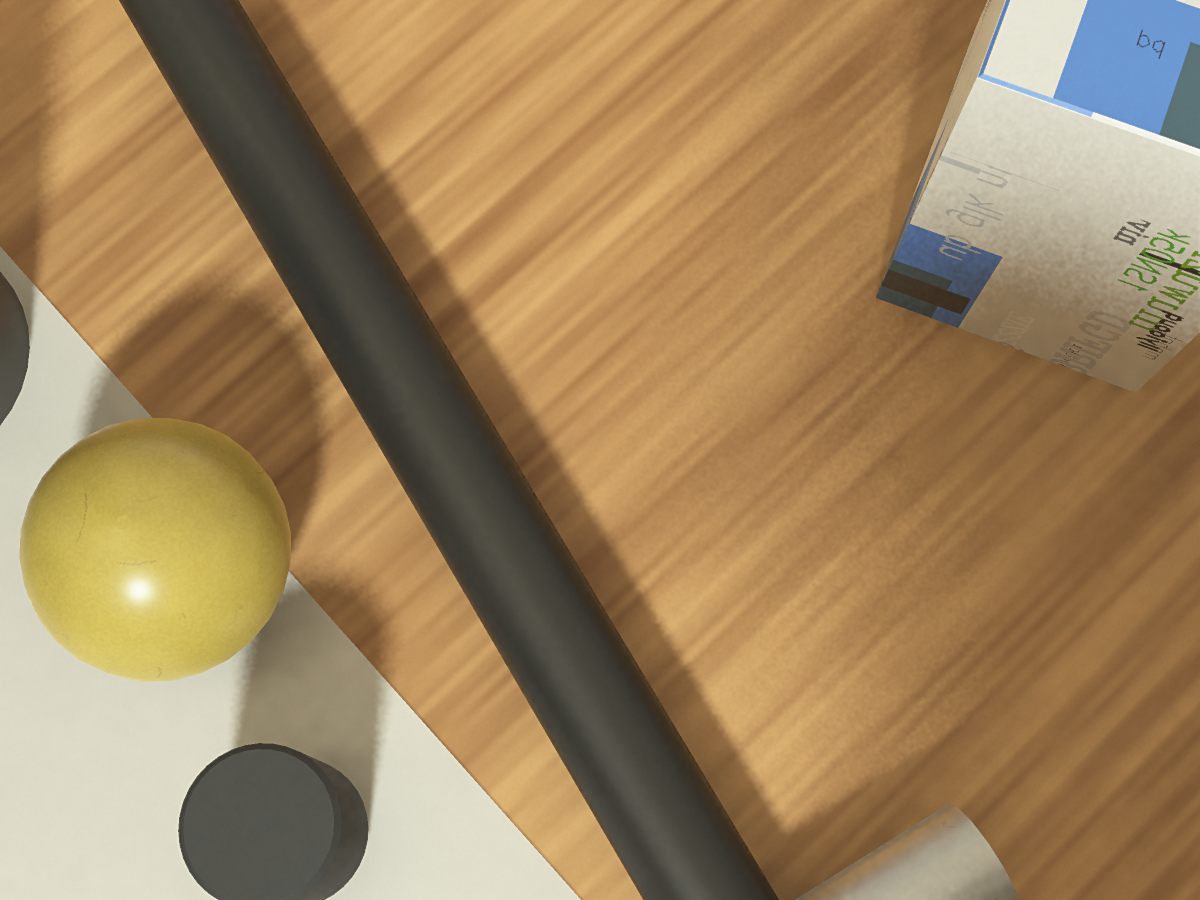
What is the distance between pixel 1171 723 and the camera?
1.318ft

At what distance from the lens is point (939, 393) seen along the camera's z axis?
42.0 cm

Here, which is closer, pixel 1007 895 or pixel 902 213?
pixel 1007 895

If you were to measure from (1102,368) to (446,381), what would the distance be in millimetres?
152

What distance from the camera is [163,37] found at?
418 mm

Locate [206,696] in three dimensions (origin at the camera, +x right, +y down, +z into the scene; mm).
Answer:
(-90, 56, 403)

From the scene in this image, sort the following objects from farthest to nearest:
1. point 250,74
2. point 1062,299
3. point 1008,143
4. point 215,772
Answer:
point 250,74, point 1062,299, point 215,772, point 1008,143

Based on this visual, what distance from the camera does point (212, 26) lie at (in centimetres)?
41.6

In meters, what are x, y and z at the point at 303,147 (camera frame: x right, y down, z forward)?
(-0.069, -0.070, 0.410)

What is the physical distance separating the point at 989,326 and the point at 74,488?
209 millimetres

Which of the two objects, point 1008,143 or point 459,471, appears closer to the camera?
point 1008,143

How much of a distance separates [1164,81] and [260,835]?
222 millimetres

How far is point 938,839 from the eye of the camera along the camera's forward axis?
1.222 feet

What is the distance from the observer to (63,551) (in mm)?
357

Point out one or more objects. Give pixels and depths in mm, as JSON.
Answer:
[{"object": "ball", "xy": [155, 549], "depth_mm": 355}]

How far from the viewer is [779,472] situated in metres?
0.416

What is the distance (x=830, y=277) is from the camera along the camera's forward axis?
42.7cm

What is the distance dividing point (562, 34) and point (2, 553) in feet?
0.606
